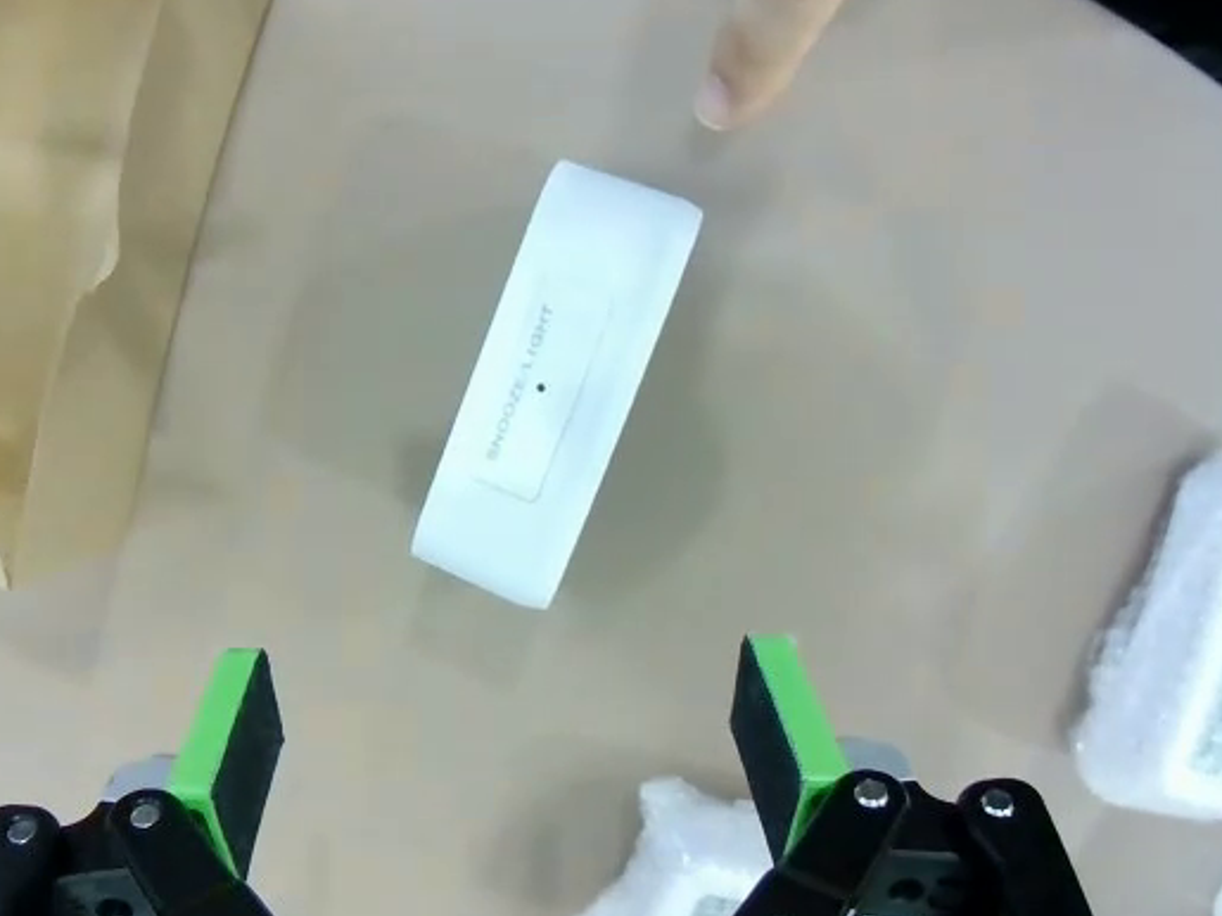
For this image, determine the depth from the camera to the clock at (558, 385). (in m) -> Maybe 0.249 m.
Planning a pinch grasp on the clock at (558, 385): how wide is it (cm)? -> 4.6 cm, roughly.
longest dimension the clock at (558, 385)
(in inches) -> 5.1 in.
